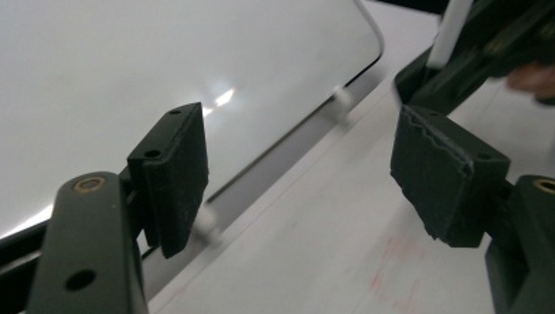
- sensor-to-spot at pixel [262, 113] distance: 0.249 m
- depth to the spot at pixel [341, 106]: 0.287 m
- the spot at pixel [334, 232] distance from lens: 0.226 m
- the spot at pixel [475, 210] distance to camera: 0.078 m
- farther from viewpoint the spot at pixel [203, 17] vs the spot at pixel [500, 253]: the spot at pixel [203, 17]
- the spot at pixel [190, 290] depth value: 0.201 m
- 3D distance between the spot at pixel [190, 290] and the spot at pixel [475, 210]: 0.179 m
